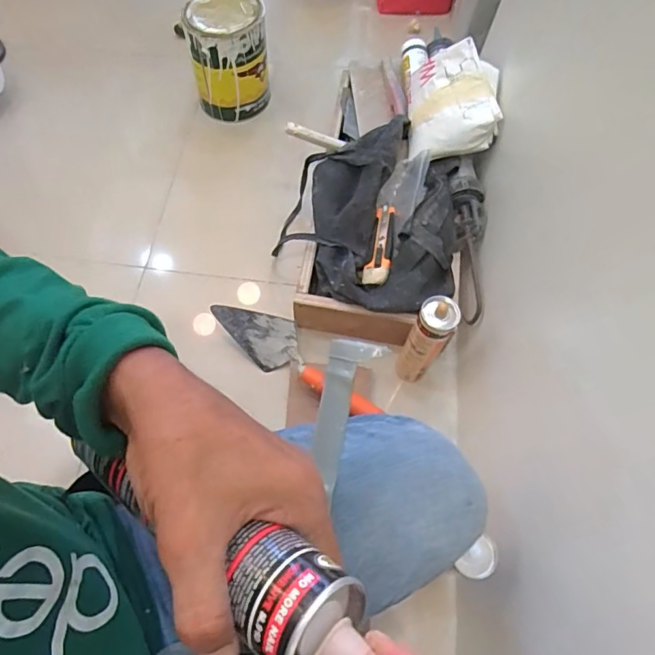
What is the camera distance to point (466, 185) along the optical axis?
0.815 m

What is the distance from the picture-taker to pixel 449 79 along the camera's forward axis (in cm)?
79.3

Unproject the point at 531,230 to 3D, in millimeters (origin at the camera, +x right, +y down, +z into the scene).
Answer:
(313, -154, 807)

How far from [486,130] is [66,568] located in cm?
76.6

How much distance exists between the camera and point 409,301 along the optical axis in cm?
75.6

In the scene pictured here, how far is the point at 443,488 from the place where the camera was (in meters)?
0.448

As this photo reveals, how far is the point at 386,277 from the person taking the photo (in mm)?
775

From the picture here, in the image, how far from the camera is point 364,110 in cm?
93.2

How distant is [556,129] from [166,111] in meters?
0.806

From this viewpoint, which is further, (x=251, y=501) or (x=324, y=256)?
(x=324, y=256)

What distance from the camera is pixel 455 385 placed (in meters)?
0.834

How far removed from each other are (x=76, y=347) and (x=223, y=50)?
0.856 m

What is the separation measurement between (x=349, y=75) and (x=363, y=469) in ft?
2.639

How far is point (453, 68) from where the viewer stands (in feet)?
2.584

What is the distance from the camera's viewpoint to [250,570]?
219mm

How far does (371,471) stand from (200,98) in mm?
916

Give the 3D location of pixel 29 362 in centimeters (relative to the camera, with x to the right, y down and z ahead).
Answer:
(-16.6, 1.9, 26.1)

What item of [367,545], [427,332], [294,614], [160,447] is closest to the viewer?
[294,614]

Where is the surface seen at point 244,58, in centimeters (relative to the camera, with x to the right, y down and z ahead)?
(-16.4, -52.9, 93.6)

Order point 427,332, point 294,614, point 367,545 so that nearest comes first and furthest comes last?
point 294,614, point 367,545, point 427,332

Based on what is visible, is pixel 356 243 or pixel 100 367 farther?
pixel 356 243

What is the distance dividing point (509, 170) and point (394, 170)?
0.183m

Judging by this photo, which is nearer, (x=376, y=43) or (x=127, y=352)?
(x=127, y=352)
